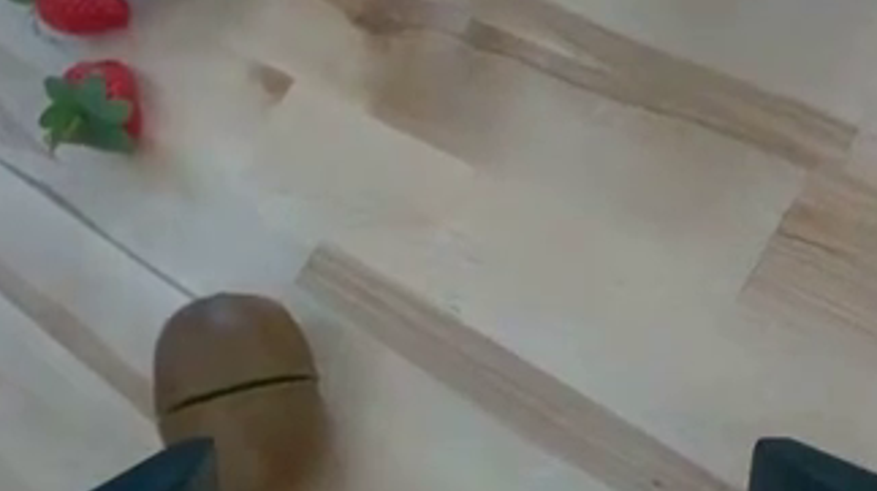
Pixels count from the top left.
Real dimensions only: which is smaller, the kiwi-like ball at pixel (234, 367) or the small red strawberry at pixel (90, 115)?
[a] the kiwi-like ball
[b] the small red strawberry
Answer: [b] the small red strawberry
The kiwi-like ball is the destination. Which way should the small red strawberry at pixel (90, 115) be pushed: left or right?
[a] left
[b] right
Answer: [b] right
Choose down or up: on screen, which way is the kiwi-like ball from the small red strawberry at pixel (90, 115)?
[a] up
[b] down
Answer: [b] down
